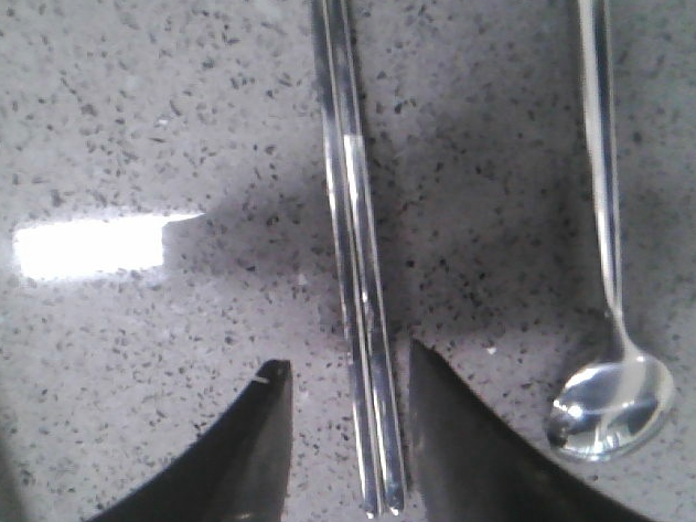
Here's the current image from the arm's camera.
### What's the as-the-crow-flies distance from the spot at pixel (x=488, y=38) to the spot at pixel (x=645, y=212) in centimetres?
6.4cm

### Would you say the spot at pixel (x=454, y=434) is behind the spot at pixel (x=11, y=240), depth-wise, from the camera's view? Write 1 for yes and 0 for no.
0

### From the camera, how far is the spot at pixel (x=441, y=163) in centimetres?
14.2cm

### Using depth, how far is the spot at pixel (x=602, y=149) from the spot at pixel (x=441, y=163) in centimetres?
4.1cm

